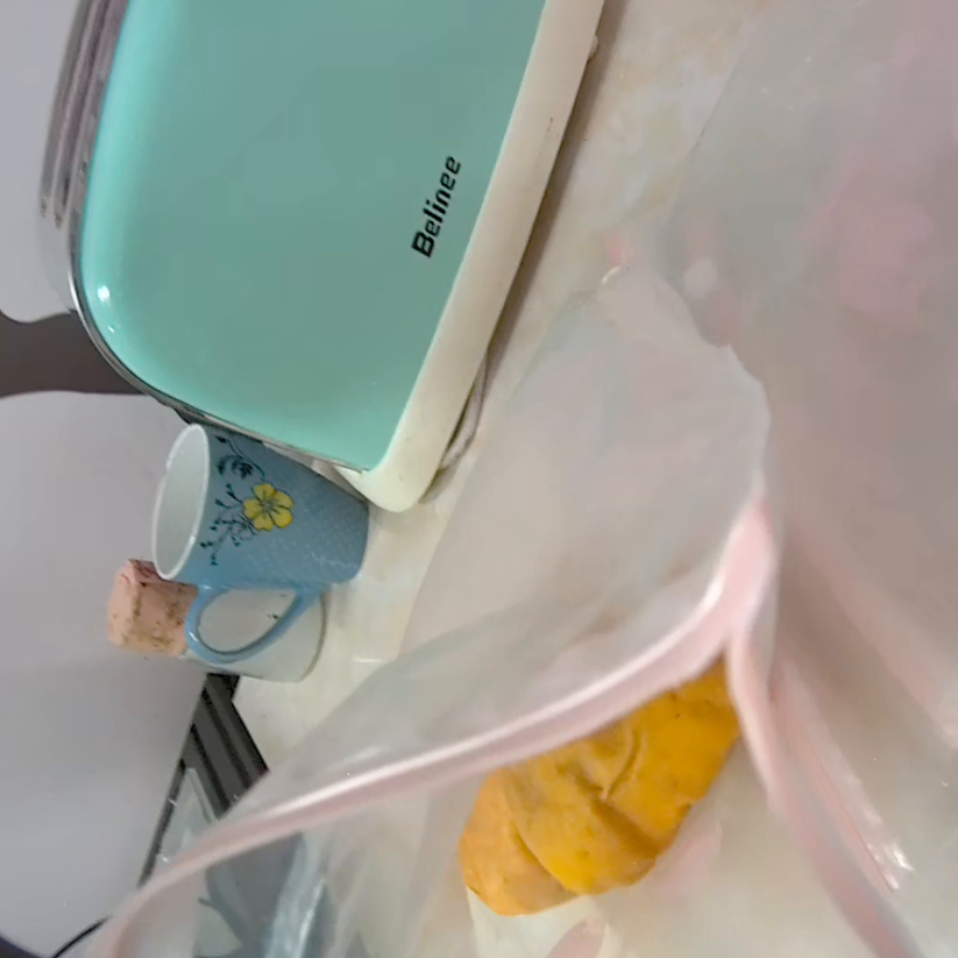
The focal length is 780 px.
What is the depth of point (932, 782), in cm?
22.0
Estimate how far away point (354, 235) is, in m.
0.350
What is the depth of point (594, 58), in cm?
39.1
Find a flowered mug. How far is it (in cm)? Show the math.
Position in the image: (257, 525)
Opposite edges: (154, 530), (339, 582)
Size in the image = √((339 − 154)² + (582 − 530)²) = 192 px
True size ≈ 10.6 cm
Distance from the camera = focal length × true size / size in the image = 780 × 10.6 / 192 = 43.1 cm
